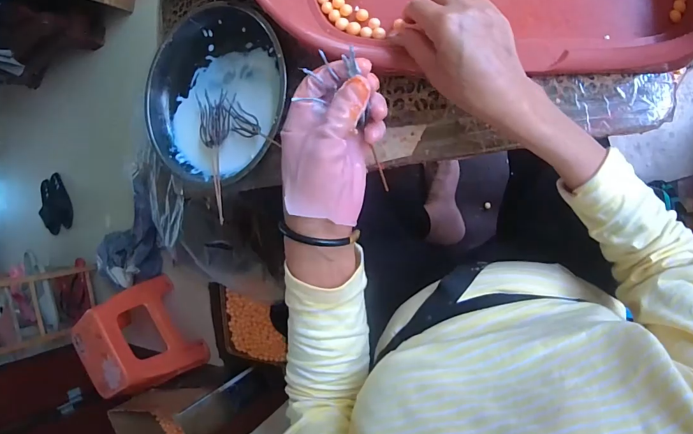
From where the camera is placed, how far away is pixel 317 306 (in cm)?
31.8

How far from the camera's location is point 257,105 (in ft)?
1.322

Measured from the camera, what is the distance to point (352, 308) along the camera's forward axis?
343mm

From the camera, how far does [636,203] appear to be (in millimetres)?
256

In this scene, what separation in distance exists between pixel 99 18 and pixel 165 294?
105.8 centimetres

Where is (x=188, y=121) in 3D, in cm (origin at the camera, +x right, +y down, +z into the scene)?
(-19.8, -11.4, 45.0)

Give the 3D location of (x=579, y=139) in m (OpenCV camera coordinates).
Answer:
(0.183, -0.057, 0.265)

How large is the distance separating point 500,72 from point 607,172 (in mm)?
119

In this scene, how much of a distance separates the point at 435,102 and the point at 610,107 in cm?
17.2

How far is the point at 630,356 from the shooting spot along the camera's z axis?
7.62 inches

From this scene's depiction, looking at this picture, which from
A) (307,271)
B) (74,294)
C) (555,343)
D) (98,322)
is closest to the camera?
(555,343)

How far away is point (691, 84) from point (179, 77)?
3.267ft

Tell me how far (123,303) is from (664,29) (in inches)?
49.01

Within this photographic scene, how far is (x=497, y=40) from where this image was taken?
0.843 ft

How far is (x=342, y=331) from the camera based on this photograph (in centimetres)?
33.7

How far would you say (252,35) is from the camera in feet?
1.317

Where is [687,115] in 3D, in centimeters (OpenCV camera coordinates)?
(74.9, -20.2, 59.8)

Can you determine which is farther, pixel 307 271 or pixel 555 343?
pixel 307 271

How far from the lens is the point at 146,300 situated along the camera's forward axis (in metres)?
1.019

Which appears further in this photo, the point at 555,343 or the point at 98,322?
the point at 98,322

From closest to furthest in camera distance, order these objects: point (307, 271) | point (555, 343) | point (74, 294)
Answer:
1. point (555, 343)
2. point (307, 271)
3. point (74, 294)

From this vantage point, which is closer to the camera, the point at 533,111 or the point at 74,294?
the point at 533,111

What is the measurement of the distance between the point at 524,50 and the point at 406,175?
511mm
